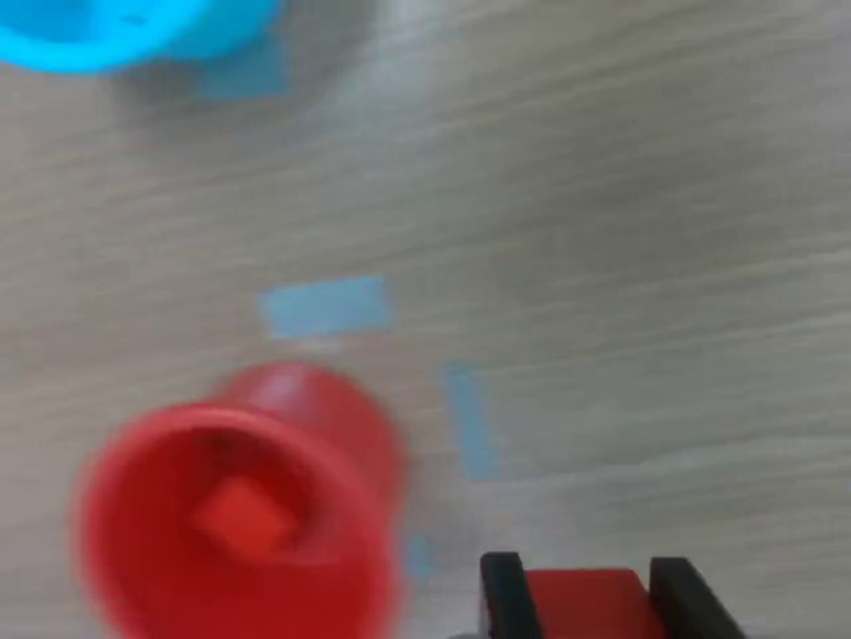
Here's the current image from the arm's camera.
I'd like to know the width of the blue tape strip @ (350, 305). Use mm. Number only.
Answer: 18
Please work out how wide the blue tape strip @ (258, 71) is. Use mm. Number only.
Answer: 14
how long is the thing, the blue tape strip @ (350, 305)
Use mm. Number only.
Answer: 45
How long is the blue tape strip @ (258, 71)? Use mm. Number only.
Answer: 31
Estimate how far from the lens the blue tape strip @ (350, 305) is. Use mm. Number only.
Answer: 285
